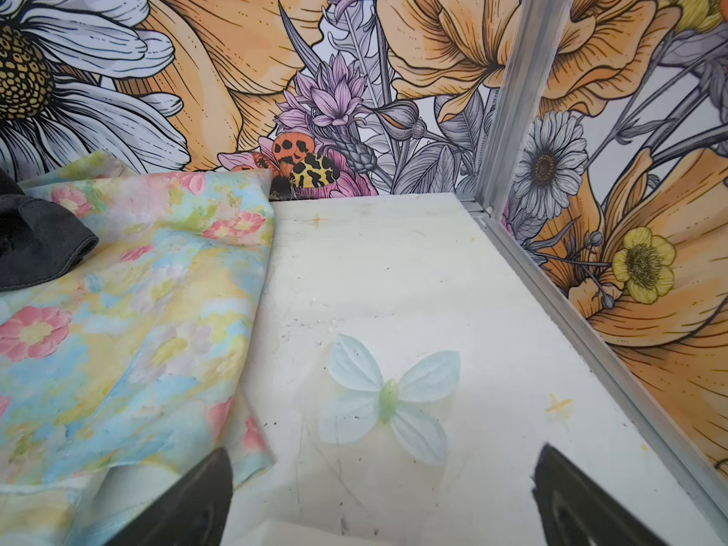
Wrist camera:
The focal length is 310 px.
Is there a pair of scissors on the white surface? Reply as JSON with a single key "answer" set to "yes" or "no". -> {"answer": "no"}
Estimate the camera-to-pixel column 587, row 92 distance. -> 31.7cm.
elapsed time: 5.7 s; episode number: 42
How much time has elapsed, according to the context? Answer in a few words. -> 5.7 s
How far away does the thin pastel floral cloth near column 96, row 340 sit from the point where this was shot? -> 24.2cm.
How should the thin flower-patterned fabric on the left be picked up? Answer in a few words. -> Pinch a loose edge and lift gently.
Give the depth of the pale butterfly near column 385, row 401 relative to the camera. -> 21.1cm.
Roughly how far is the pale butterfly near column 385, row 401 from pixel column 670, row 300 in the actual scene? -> 26.1cm.
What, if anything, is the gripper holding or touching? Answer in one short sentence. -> The gripper doesn't appear to be holding anything.
